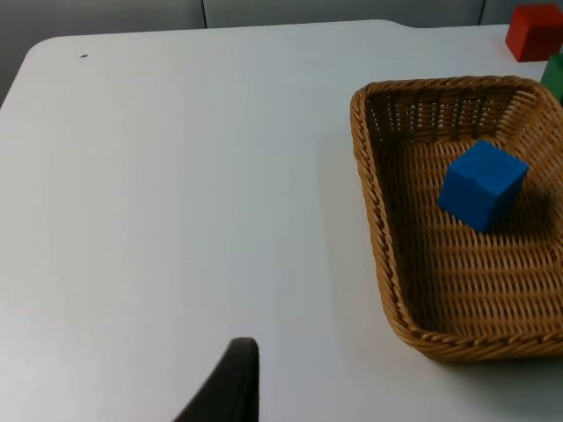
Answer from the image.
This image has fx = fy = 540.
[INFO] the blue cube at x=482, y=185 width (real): 6.6 cm
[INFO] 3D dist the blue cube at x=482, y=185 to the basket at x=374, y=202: 9.4 cm
